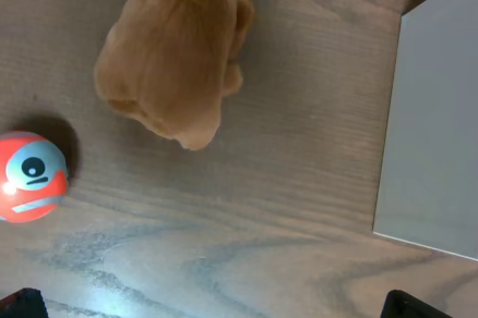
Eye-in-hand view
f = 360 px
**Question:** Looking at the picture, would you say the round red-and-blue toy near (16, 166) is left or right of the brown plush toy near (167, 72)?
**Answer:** left

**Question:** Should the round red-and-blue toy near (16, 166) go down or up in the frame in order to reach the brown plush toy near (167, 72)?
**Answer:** up

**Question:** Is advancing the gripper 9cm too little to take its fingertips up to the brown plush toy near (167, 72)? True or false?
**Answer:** true

